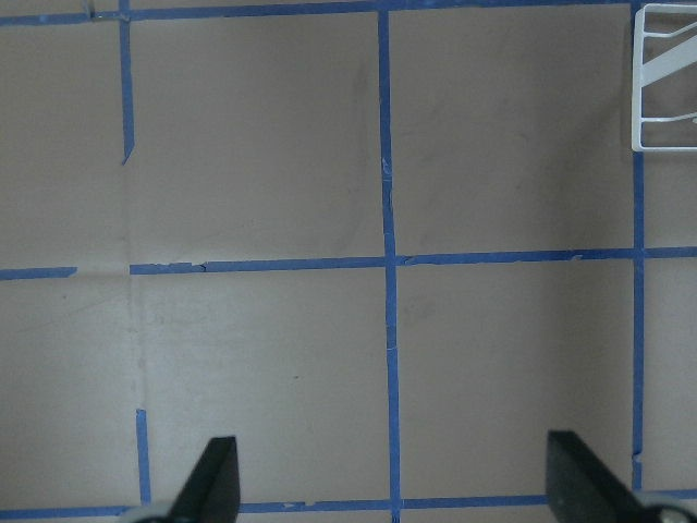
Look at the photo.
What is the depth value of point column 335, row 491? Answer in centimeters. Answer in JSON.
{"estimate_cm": 49.8}
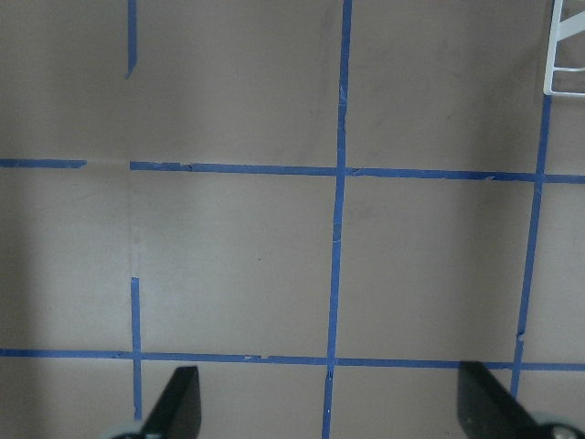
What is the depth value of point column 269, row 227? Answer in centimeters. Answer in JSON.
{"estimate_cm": 51.5}
